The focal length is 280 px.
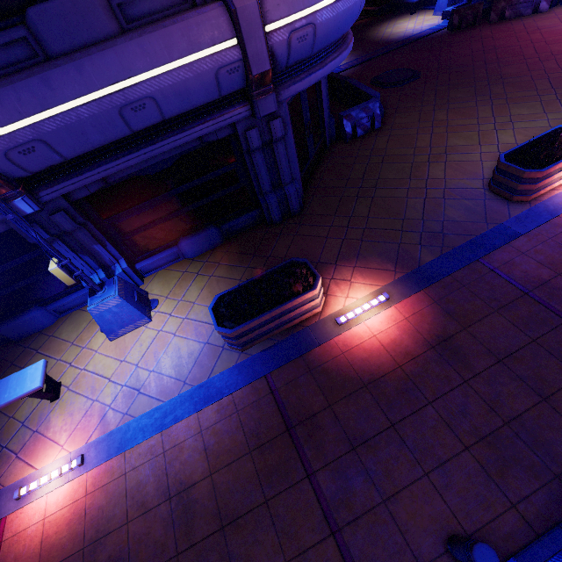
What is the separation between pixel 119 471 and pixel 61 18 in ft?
23.9

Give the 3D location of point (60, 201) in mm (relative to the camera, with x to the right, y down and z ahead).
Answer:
(-4467, -1607, 5684)

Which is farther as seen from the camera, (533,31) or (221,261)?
(533,31)

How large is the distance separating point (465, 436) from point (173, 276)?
23.3 ft

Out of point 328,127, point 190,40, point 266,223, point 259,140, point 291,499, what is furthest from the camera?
point 328,127

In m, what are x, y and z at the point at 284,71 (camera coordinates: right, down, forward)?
(0.08, -4.16, 5.58)

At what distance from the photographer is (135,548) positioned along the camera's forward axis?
4.11 metres

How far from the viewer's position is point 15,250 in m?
6.37

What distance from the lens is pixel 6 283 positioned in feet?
22.1

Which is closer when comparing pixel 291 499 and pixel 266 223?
pixel 291 499

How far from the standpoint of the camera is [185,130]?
5387 millimetres

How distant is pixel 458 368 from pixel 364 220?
416 centimetres

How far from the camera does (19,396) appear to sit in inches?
213

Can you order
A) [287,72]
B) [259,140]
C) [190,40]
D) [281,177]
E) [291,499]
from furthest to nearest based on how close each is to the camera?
1. [281,177]
2. [259,140]
3. [287,72]
4. [190,40]
5. [291,499]

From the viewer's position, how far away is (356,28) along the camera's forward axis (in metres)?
20.3

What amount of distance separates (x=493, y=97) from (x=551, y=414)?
10.9 meters

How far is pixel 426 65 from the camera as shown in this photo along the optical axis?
43.1 feet

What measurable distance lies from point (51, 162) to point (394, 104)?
1189 cm

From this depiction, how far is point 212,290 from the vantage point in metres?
7.05

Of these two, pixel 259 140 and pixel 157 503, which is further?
pixel 259 140

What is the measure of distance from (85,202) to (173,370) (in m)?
4.19

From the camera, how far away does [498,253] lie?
19.4 feet

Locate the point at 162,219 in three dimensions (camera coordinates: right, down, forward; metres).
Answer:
(-3.06, -1.59, 7.23)
